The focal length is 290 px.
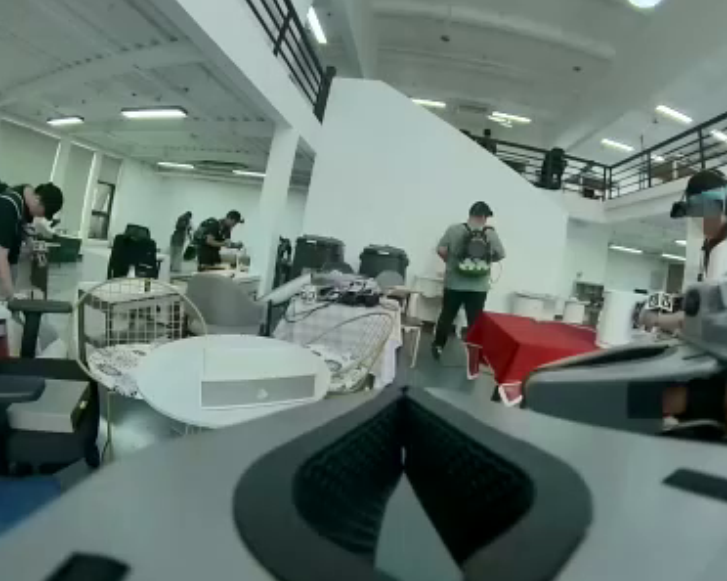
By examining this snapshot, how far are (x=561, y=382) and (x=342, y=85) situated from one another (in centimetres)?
512.9

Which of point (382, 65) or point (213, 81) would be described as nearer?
point (213, 81)

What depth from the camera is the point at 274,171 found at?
3447mm

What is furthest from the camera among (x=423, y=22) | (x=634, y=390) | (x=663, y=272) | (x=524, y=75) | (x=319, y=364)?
(x=663, y=272)

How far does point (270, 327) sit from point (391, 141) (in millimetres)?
3386

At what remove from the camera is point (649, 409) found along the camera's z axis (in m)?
0.10

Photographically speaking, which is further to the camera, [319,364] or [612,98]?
[612,98]

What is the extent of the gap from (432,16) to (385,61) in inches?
73.35

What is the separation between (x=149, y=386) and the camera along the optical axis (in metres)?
0.59

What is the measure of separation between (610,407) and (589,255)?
831.3cm

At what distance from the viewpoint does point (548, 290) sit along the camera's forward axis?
3939 millimetres

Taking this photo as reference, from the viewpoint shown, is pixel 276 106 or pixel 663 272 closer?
pixel 276 106

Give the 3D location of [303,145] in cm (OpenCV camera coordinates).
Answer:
(-92.3, -210.1, 400.9)

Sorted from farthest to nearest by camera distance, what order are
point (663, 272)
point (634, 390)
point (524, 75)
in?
point (663, 272) → point (524, 75) → point (634, 390)

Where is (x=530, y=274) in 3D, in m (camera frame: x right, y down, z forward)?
(2.468, -0.182, 3.947)

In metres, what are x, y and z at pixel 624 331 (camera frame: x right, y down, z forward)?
(1.128, 0.222, 1.011)

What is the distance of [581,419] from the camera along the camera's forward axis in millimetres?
123

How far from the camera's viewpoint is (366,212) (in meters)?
4.18

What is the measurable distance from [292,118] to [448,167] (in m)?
2.28

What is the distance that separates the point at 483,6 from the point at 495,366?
6.64m

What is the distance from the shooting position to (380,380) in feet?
5.53

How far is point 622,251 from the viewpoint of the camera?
634.4 centimetres

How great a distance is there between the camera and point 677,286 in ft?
19.28
